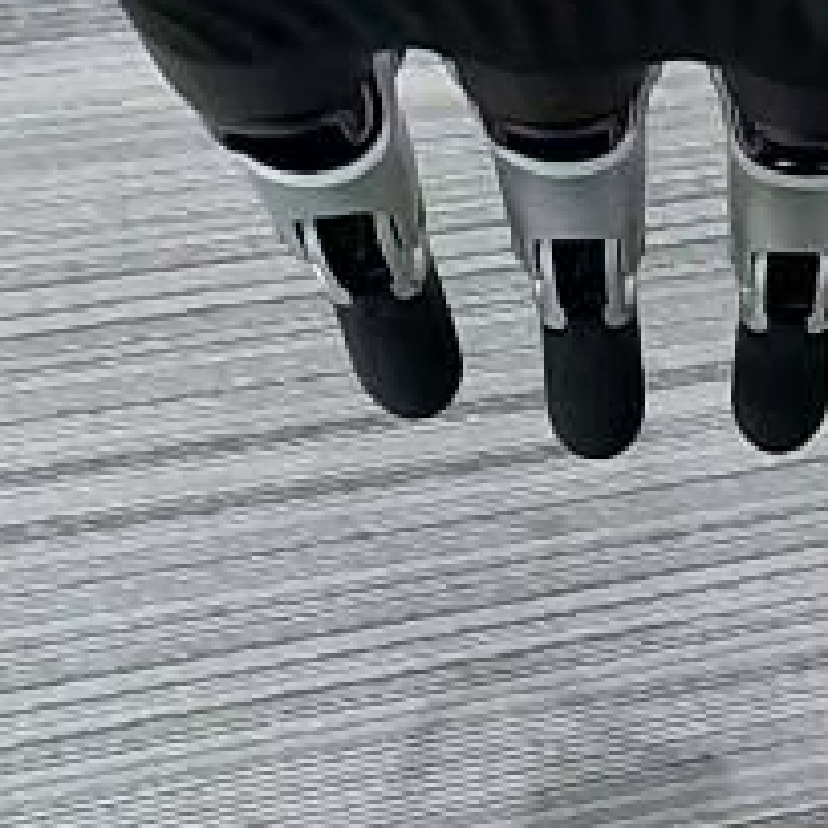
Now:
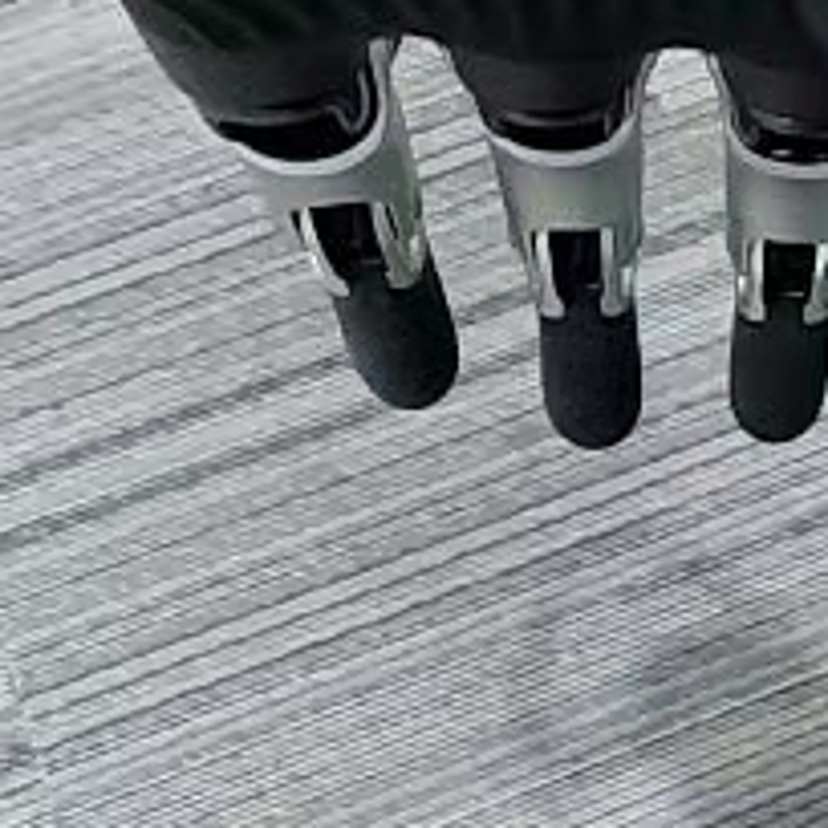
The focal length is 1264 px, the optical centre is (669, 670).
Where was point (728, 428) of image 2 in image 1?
[747, 559]
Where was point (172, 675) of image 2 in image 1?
[149, 697]
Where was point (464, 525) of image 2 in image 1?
[473, 602]
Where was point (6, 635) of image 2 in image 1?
out of view
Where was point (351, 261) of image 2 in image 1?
on the gripper
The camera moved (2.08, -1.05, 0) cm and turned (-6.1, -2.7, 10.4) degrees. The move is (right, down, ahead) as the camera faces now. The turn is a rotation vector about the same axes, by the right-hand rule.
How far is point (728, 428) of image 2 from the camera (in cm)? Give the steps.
Match in image 1: (747, 559)
Lens distortion: small
Corrected for the turn = (747, 559) rotated by (6.1, 2.7, -10.4) degrees = (774, 404)
Parallax in x = 774 − 728 = 46 px
Pixels from centre = 774 − 669 = 105 px
Depth = (focal length × move right − pixels from centre × move ahead) ÷ parallax = (1264 × 2.08 − 105 × 0) ÷ 46 = (2629.12 − 0) ÷ 46 = 2629.12 ÷ 46 = 57.2 cm
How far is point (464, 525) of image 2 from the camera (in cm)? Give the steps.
Match in image 1: (473, 602)
Lens distortion: small
Corrected for the turn = (473, 602) rotated by (6.1, 2.7, -10.4) degrees = (510, 499)
Parallax in x = 510 − 464 = 46 px
Pixels from centre = 510 − 669 = -159 px
Depth = (focal length × move right − pixels from centre × move ahead) ÷ parallax = (1264 × 2.08 − (-159) × 0) ÷ 46 = (2629.12 − 0) ÷ 46 = 2629.12 ÷ 46 = 57.2 cm
